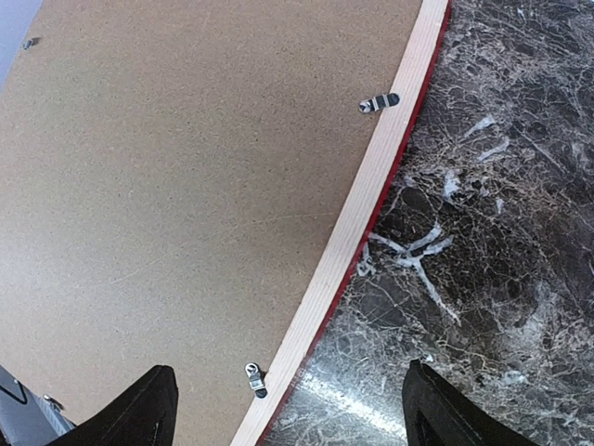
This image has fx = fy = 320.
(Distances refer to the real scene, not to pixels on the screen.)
How far are the spot at (135,356) and the spot at (313,23) from each other? Answer in a sentence. A straight line from the spot at (135,356) to the spot at (313,23) would be 25.1 centimeters long.
Say the depth of the spot at (483,203). Answer in a sentence. In camera coordinates, the spot at (483,203) has a depth of 15.6 centimeters.
What distance separates the spot at (303,287) from the spot at (50,354)? Answer in a sentence. The estimated distance from the spot at (50,354) to the spot at (303,287) is 22.2 centimeters.
